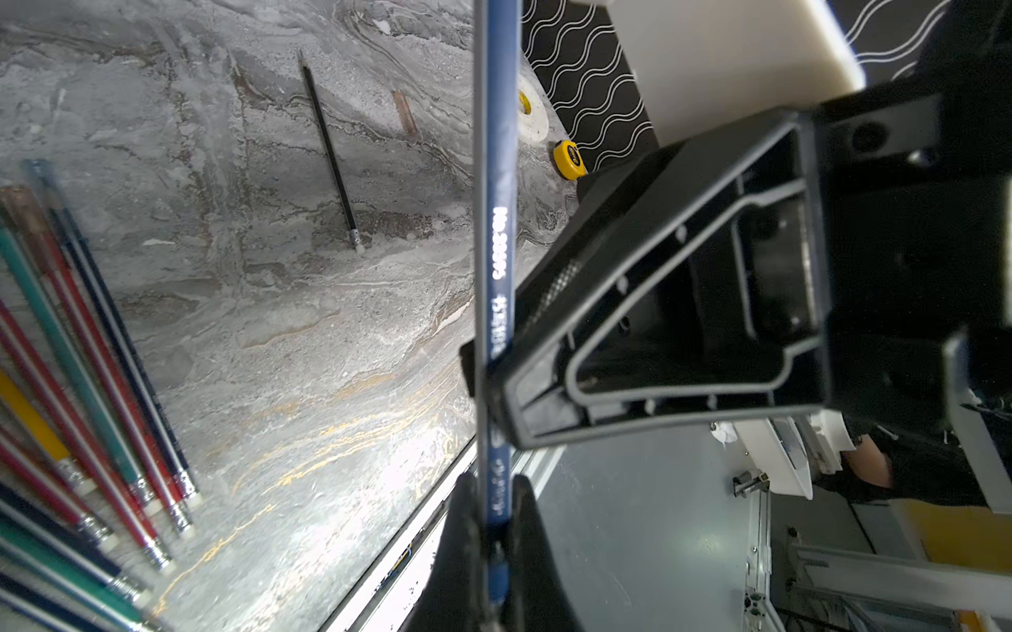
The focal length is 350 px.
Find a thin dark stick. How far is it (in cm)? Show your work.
Pixel: (307, 73)
Edge pixels: (299, 52), (359, 252)
Size in the image = sqrt((359 - 299)^2 + (252 - 52)^2) = 209 px
True size: about 18.4 cm
Depth = focal length * true size / size in the image = 350 * 18.4 / 209 = 30.8 cm
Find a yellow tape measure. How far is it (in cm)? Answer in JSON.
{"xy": [571, 165], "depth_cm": 55.6}
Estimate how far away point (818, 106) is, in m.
0.083
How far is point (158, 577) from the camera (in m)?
0.178
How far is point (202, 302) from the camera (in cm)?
22.3
